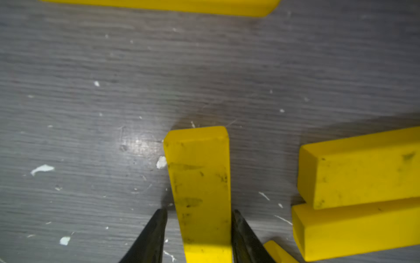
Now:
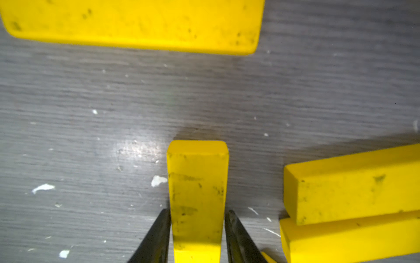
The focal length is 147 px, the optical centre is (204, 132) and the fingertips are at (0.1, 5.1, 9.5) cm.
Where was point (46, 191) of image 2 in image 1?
[45, 173]
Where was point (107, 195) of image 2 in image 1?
[109, 178]
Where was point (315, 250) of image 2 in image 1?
[332, 236]
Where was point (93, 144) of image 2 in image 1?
[95, 121]
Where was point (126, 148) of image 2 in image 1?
[130, 126]
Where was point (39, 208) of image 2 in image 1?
[39, 192]
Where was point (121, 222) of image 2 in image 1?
[124, 207]
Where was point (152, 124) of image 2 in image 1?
[159, 98]
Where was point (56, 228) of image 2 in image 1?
[56, 212]
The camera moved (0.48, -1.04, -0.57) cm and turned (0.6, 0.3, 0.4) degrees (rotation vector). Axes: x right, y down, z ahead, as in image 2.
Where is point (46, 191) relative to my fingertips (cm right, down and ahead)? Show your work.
In image 1: (45, 173)
Lens distortion: small
With the camera's turn undone = (45, 173) rotated by (-0.6, -0.3, -0.4) degrees = (43, 176)
Disparity in y = 176 - 191 = -15 px
Pixels from centre = 176 - 132 = 44 px
Depth = (focal length × move down - pixels from centre × move ahead) / disparity = (147 × (-1.04) - 44 × (-0.57)) / (-15) = (-152.88 - (-25.08)) / (-15) = -127.8 / (-15) = 8.5 cm
Right of the camera ≈ -9.2 cm
Down from the camera ≈ 3.2 cm
From the fingertips = (right, down, depth) - fingertips = (-9.2, 3.2, 8.5) - (0.1, 5.1, 9.5) = (-9.3, -1.9, -1.0) cm
Between the fingers? no
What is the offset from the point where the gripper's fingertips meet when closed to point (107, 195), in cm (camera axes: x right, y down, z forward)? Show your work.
In image 1: (109, 178)
Lens distortion: small
With the camera's turn undone = (109, 178) rotated by (-0.6, -0.3, -0.4) degrees = (108, 181)
Disparity in y = 181 - 195 = -14 px
Pixels from centre = 181 - 132 = 49 px
Depth = (focal length × move down - pixels from centre × move ahead) / disparity = (147 × (-1.04) - 49 × (-0.57)) / (-14) = (-152.88 - (-27.93)) / (-14) = -124.95 / (-14) = 8.9 cm
Right of the camera ≈ -5.9 cm
Down from the camera ≈ 3.6 cm
From the fingertips = (right, down, depth) - fingertips = (-5.9, 3.6, 8.9) - (0.1, 5.1, 9.5) = (-6.0, -1.5, -0.6) cm
Between the fingers? no
